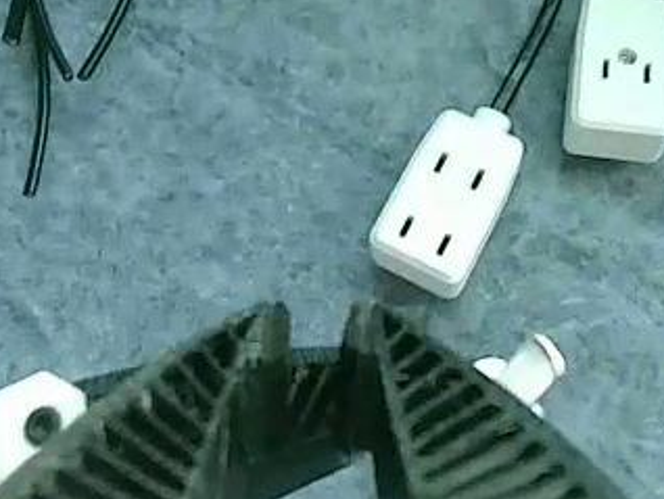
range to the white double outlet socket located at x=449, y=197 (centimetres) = 26.1
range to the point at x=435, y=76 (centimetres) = 29.0
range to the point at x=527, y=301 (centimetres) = 27.5
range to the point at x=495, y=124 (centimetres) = 26.5
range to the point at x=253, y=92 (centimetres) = 29.8
